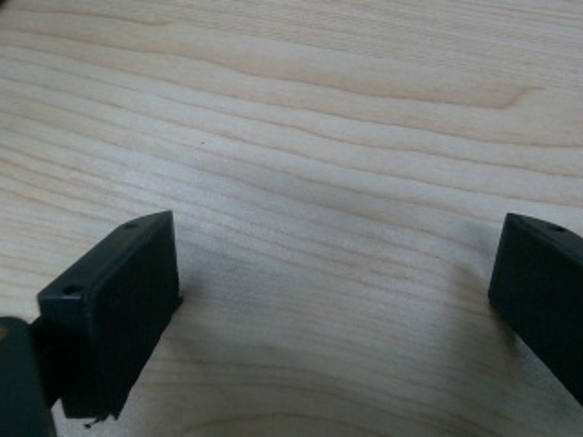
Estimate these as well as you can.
Of the surface at <357, 113> and the surface at <203, 394>, the one with the larger depth is the surface at <357, 113>.
Along the camera's viewing axis, the surface at <272, 228> is 11.0 centimetres out.
The real-world distance between the surface at <416, 86> and the surface at <337, 22> is approximately 4.2 centimetres.
The camera sees the surface at <337, 22> at a depth of 15.0 centimetres.
